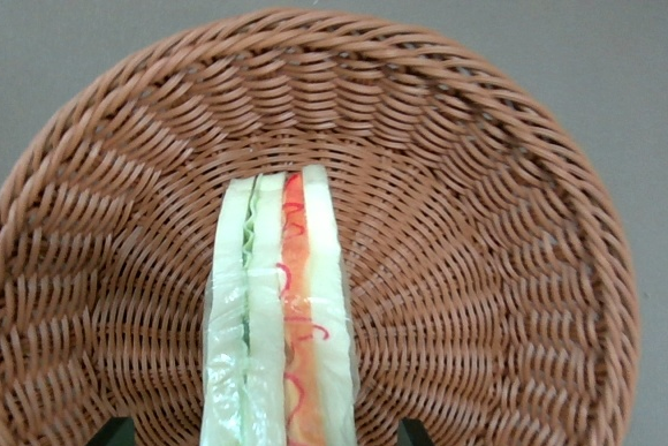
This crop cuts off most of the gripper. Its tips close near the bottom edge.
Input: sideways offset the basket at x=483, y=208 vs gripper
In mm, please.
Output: 103 mm to the right
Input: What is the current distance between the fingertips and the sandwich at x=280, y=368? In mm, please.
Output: About 32 mm
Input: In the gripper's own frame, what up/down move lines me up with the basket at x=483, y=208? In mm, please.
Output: 79 mm up
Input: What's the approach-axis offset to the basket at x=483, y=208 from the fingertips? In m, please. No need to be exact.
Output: About 0.07 m
